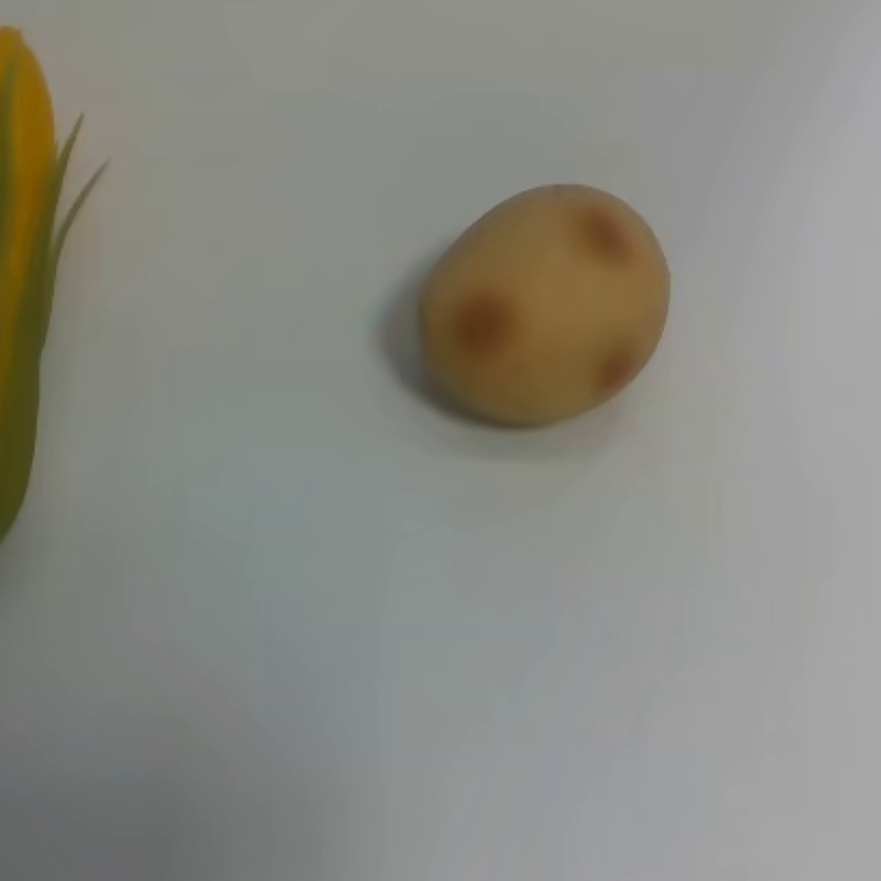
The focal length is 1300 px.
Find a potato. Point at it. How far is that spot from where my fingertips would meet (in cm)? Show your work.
Where the fingertips would meet: at (450, 795), depth ≈ 12.0 cm
Potato: at (543, 309), depth ≈ 35.7 cm
Ahead = object depth - fingertip depth = 35.7 - 12.0 = 23.7 cm
Right of the fingertips ≈ 3.5 cm
Down from the fingertips ≈ -7.2 cm
Distance = √(ahead² + right² + down²) = √(23.7² + 3.5² + (-7.2)²) = 25.0 cm
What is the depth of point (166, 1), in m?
0.47
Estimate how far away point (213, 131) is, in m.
0.45
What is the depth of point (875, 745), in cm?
35.9
